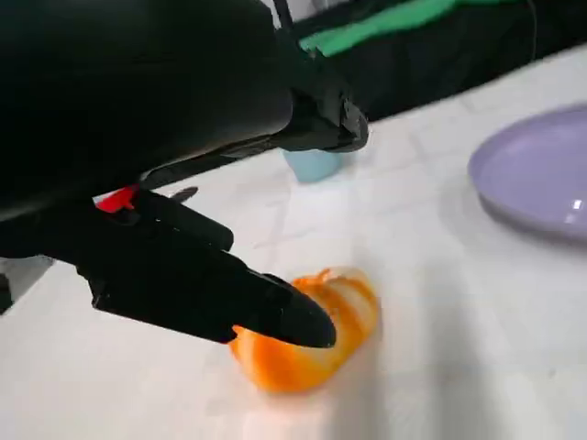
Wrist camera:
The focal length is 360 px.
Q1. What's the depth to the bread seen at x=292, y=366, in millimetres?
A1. ~217 millimetres

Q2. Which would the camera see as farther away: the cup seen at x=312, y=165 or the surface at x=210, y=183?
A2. the surface at x=210, y=183

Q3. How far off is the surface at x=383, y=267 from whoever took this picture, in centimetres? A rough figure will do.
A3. ~30 centimetres

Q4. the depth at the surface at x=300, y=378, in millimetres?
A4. ~220 millimetres

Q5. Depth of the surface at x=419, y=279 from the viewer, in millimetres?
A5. ~278 millimetres

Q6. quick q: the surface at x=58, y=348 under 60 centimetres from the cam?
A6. yep

